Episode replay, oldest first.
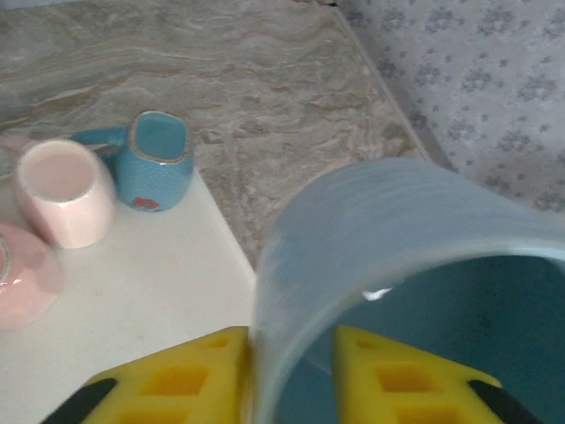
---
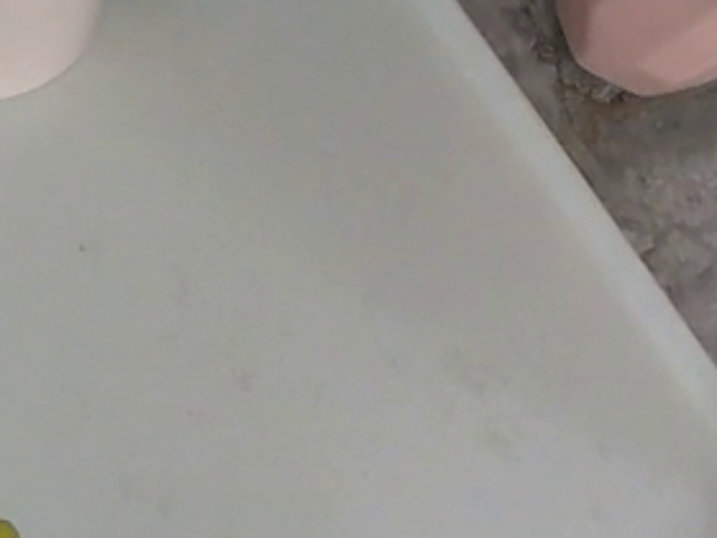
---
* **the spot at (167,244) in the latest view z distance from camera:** 12.3in
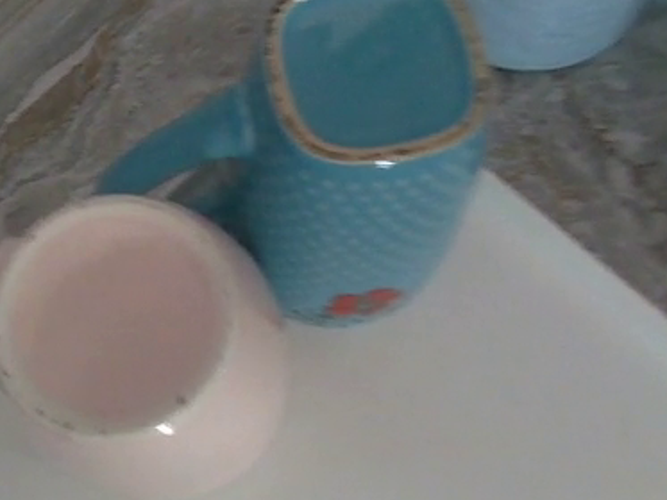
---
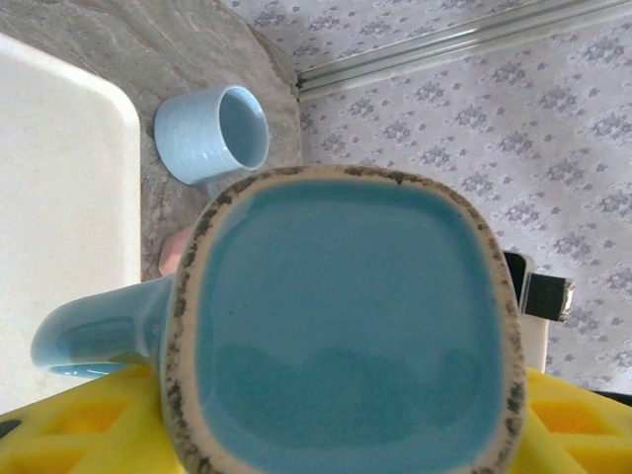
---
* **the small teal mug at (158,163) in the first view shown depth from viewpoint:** 11.7in
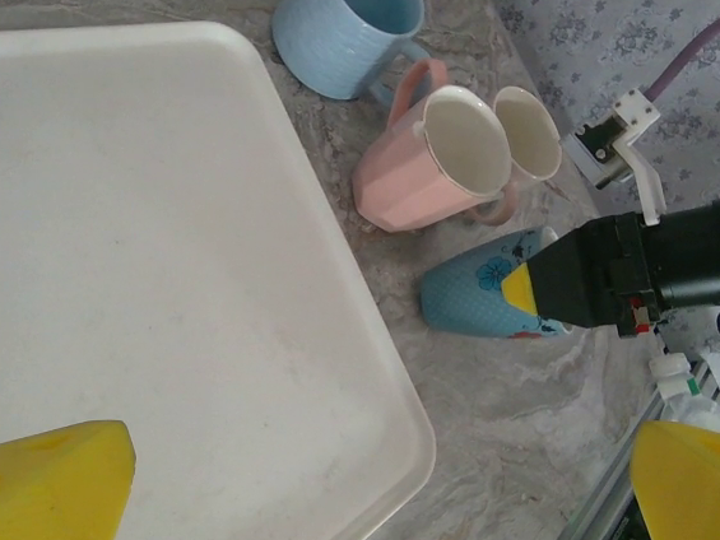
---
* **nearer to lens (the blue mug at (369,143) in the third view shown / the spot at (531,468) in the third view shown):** the blue mug at (369,143) in the third view shown
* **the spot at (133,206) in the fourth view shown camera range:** 14.7in
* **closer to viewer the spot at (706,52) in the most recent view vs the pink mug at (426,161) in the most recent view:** the pink mug at (426,161) in the most recent view
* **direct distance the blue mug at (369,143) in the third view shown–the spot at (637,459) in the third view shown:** 6.3in
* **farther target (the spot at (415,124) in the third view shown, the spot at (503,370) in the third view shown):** the spot at (503,370) in the third view shown
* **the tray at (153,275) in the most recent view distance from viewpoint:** 12.5in
